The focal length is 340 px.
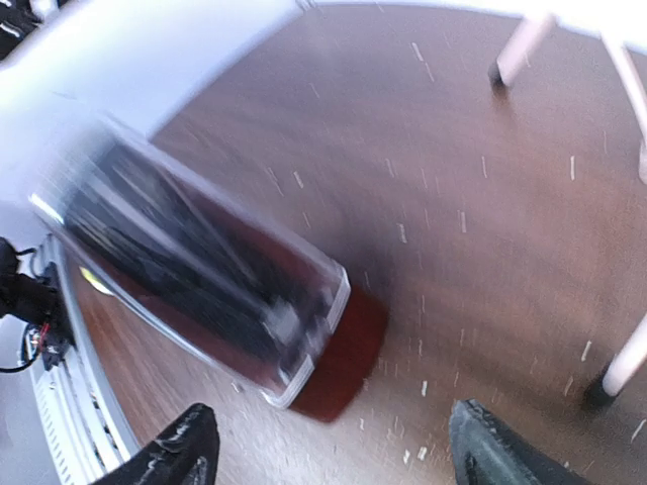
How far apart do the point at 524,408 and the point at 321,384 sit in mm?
132

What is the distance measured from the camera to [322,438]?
19.8 cm

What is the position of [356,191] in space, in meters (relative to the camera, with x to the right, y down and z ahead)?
(0.024, -0.042, 0.293)

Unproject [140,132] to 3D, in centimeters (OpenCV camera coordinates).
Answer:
(-34.9, -19.9, 55.1)

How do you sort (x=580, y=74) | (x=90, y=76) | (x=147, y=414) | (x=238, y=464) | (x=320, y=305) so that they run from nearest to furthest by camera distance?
(x=320, y=305) → (x=238, y=464) → (x=147, y=414) → (x=580, y=74) → (x=90, y=76)

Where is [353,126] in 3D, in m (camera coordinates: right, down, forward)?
(0.026, -0.116, 0.339)

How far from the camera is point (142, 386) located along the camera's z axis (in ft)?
0.872

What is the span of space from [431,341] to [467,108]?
225 millimetres

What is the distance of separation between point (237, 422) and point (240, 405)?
1.4 centimetres

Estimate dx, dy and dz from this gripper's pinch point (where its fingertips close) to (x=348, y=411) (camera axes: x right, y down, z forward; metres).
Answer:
(0.011, 0.056, 0.111)

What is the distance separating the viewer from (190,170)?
40.6cm

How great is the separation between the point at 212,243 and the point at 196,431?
0.092 meters

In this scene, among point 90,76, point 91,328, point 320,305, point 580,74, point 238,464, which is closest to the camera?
point 320,305

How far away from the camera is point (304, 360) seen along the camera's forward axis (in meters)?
0.166

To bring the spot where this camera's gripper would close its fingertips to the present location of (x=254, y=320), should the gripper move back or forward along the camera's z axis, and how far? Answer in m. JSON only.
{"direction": "forward", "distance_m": 0.064}

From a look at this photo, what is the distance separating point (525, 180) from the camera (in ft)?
0.788

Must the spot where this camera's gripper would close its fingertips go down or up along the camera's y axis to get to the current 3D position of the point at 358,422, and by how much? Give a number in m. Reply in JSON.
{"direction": "down", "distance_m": 0.061}

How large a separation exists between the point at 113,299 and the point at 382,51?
1.491 ft

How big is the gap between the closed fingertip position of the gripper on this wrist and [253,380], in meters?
0.076

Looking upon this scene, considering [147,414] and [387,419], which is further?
[147,414]

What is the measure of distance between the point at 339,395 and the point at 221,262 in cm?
12.2

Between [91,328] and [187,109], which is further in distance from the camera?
[187,109]

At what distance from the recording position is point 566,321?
18.0 cm

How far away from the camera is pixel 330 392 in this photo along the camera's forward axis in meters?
0.214

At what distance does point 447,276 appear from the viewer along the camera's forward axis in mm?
227

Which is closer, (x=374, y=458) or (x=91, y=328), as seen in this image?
(x=374, y=458)

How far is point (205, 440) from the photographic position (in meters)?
0.083
